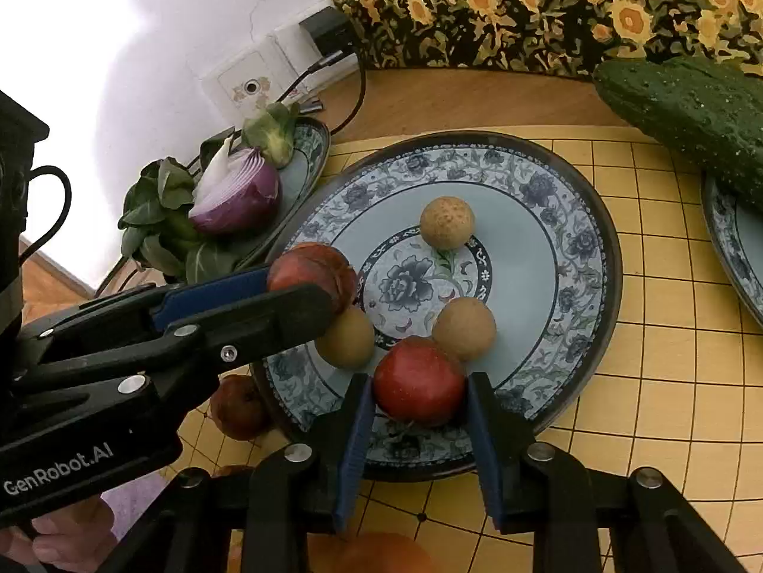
Would sliding the red apple @ [419, 379] a little rightward in the image bring it nearer to the bitter gourd @ [703, 108]? Answer: Yes
If this photo were rotated 180 degrees, which side of the bitter gourd @ [703, 108] would the red apple @ [419, 379] be on: left or right? Answer: Right
Would shoving the small plate @ [541, 256] rightward bring it closer to the middle of the picture? Answer: No
